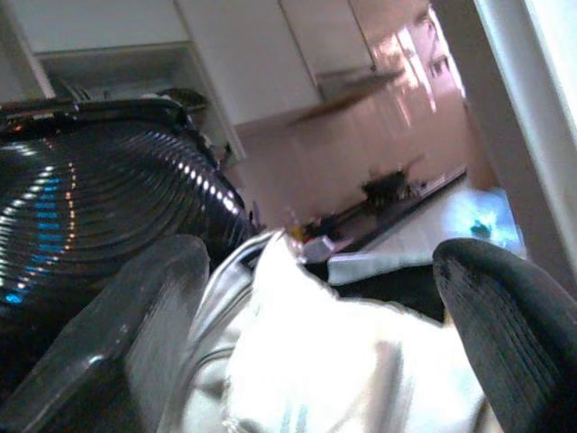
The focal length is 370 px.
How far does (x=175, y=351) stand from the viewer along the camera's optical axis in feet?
0.26

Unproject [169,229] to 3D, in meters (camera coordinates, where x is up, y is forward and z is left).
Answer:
(-0.019, 0.512, 0.169)

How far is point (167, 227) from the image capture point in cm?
51.2

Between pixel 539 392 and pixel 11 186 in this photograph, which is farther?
pixel 11 186

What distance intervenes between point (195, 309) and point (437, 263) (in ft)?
0.21

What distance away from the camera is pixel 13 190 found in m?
0.46

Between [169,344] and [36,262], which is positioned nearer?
[169,344]

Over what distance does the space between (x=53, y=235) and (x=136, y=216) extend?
3.89 inches

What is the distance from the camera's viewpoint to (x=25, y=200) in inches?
18.15

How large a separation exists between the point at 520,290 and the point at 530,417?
0.074 feet

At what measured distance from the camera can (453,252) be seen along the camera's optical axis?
92mm

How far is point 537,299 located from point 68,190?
1.740ft

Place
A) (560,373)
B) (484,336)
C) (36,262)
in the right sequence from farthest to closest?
(36,262) → (484,336) → (560,373)

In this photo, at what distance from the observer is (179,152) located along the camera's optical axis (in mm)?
585

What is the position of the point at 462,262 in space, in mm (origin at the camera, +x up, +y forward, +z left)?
(-11, 86, -40)

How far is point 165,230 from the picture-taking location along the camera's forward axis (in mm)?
509

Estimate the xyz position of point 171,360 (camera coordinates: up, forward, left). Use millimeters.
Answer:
(-30, 76, 25)

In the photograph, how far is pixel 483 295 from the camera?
0.08m

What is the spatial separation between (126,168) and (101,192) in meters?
0.05

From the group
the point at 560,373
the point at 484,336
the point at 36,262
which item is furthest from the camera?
the point at 36,262

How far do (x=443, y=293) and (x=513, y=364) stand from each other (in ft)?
0.10

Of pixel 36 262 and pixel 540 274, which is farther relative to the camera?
pixel 36 262

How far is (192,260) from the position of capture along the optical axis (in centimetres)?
8.6
